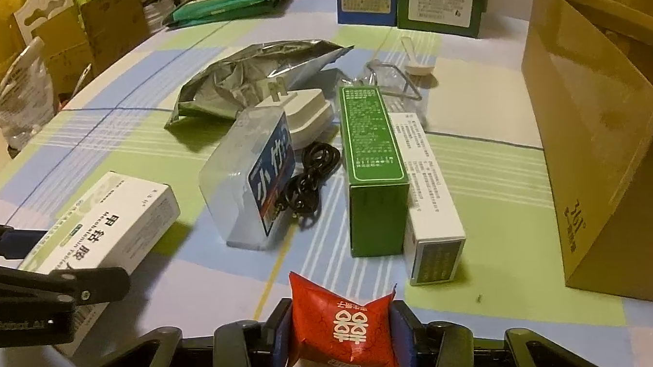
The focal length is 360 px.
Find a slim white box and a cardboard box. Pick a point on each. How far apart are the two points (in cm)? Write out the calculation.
Slim white box: at (113, 226), depth ≈ 18.0 cm
Cardboard box: at (376, 174), depth ≈ 18.0 cm
Offset across the image ≈ 15.2 cm
Depth offset = 18.0 - 18.0 = 0.0 cm
Total distance = √(offset across the image² + depth offset²) = √(15.2² + 0.0²) = 15.2 cm
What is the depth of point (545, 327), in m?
0.174
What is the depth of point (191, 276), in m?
0.205
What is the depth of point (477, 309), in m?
0.186
